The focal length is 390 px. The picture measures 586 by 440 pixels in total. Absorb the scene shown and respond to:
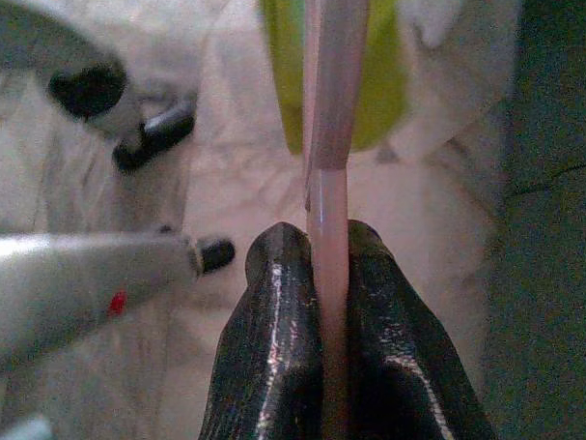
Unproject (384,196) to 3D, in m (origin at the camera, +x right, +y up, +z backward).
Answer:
(0.191, 0.048, -0.817)

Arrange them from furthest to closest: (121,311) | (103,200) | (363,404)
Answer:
(103,200), (121,311), (363,404)

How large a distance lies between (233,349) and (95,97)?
50.6 cm

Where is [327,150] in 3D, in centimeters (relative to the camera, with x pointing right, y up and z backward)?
(0.6, 1.2, -6.6)

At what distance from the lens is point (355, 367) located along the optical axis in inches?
2.49

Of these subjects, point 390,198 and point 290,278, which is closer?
point 290,278

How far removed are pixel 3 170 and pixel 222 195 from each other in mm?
451

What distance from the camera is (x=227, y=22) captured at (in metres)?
0.806

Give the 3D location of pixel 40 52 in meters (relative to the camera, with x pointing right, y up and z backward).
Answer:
(-0.250, 0.165, -0.380)

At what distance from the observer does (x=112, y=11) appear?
2.620 feet

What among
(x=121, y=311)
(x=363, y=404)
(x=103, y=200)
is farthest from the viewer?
(x=103, y=200)

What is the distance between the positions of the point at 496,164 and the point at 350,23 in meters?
0.912

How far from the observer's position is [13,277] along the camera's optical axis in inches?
9.20

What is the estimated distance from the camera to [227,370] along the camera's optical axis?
60mm

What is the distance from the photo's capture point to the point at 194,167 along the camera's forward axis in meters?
0.780

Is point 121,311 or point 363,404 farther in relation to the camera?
point 121,311

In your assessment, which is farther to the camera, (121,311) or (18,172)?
(18,172)

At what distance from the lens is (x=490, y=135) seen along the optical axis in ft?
2.813

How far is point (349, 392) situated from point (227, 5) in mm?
895

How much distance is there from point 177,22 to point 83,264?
687 mm

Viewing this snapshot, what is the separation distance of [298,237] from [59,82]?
1.555 feet

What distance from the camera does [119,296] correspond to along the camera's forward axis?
0.315 metres

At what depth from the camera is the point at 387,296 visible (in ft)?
0.212
